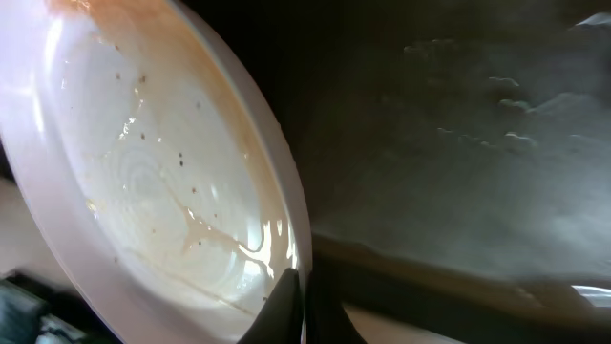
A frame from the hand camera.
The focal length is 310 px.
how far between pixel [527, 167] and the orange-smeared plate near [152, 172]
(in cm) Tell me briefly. Around 15cm, point to point.
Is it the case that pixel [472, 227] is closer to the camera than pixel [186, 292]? Yes.
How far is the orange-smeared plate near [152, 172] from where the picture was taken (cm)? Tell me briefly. That's 14cm.
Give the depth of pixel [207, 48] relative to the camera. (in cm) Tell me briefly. That's 11cm.
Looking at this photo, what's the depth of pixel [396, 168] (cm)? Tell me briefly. Looks like 11cm.
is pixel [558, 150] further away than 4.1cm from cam Yes.
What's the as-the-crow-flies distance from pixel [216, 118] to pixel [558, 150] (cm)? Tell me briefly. Approximately 11cm.
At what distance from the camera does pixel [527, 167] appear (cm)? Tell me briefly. It's roughly 10cm from the lens.
